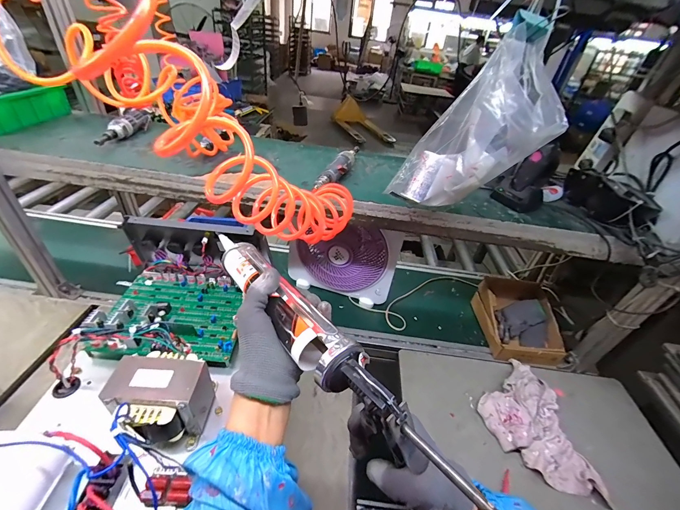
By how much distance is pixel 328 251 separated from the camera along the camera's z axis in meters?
0.84

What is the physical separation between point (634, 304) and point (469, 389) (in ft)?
1.40

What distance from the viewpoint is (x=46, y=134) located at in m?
0.70

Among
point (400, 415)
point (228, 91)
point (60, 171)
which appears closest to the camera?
point (400, 415)

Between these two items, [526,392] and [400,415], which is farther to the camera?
[526,392]

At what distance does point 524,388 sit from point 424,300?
0.36 meters

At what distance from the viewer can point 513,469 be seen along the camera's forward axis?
62.3 centimetres

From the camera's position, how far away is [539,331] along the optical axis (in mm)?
867

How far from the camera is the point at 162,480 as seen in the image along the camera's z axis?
1.020ft

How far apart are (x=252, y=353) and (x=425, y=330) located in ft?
2.24

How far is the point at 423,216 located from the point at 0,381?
0.96 meters

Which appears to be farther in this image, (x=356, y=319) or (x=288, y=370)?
(x=356, y=319)

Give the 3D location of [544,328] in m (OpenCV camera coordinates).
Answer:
(0.591, 0.214, 0.869)

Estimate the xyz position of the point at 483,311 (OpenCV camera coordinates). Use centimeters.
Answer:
(43.1, 17.0, 90.1)

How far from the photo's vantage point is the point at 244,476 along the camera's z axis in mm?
246

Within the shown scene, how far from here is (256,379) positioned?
0.954 ft

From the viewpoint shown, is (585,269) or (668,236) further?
(585,269)

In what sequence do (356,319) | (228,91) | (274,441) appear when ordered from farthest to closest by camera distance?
(228,91)
(356,319)
(274,441)

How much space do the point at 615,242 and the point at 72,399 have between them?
3.192 feet

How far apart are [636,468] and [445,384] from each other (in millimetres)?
419

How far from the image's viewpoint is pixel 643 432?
72.2 centimetres

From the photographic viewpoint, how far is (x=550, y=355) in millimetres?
805

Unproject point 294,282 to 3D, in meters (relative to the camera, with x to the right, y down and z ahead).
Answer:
(-0.144, 0.090, 0.963)
